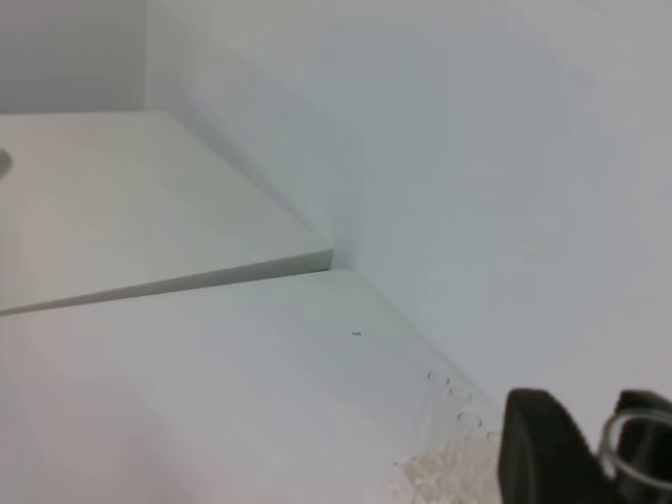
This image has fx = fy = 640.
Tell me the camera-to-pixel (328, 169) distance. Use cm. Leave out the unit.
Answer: 91
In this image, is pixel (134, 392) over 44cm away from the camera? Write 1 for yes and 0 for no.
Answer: 1
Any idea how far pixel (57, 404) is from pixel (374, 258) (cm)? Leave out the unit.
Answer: 44
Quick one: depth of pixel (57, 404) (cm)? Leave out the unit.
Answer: 57
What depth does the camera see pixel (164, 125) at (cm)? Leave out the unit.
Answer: 123
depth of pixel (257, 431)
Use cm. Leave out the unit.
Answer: 59
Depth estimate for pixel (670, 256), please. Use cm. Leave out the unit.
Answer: 52
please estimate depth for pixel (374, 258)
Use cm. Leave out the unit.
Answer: 85
